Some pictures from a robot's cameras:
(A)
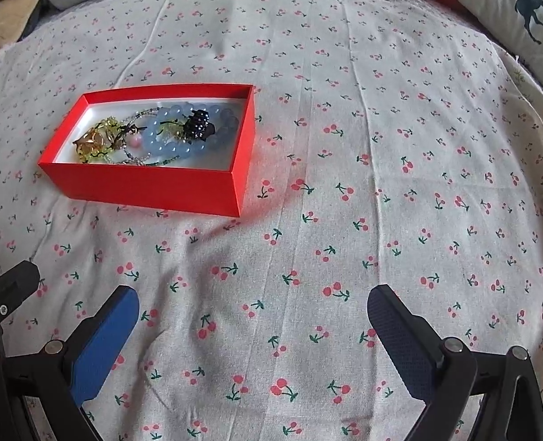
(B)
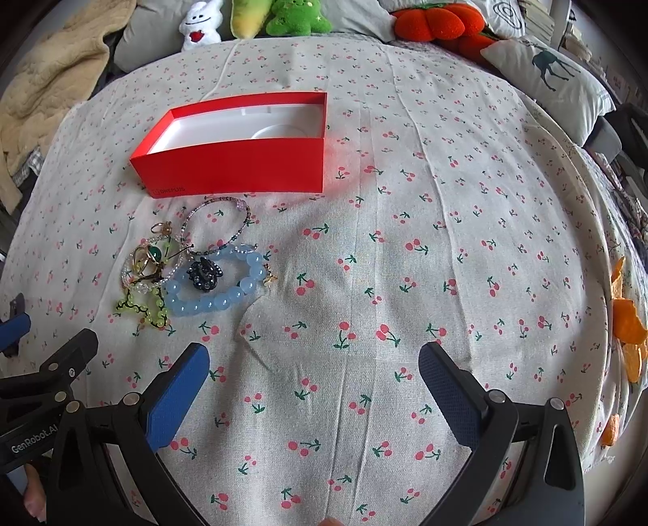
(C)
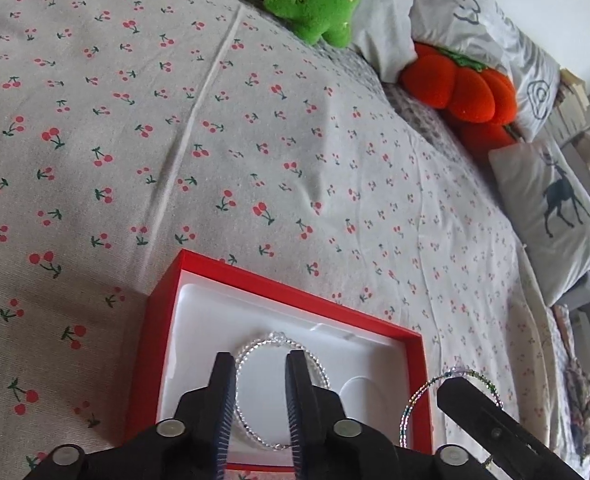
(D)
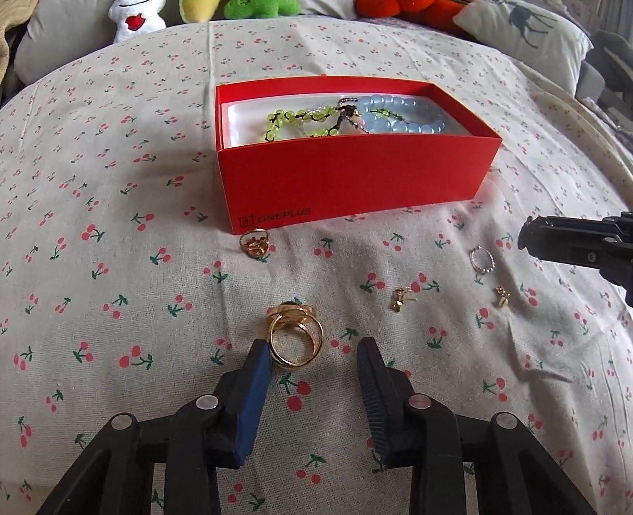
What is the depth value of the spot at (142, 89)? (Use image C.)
0.246 m
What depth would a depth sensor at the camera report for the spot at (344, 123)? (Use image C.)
0.373 m
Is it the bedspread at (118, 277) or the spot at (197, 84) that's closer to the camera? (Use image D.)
the bedspread at (118, 277)
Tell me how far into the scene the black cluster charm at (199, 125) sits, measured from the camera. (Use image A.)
0.193 m
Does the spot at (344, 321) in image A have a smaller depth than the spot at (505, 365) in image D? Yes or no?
no
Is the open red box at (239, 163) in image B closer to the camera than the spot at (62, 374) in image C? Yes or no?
no
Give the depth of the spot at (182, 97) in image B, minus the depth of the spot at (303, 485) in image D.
0.205 m
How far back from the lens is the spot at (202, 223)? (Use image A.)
0.209 m
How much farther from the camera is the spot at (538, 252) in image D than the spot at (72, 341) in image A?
0.069 m
